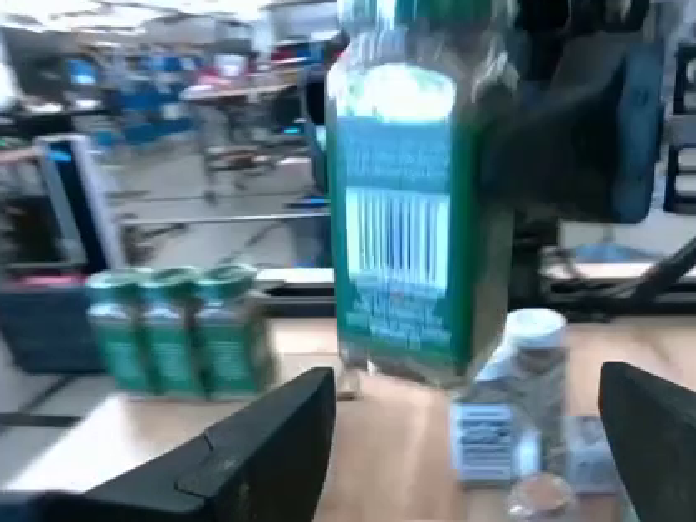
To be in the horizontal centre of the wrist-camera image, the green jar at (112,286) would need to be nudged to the right.
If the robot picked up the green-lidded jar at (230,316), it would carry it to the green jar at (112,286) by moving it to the left in the frame.
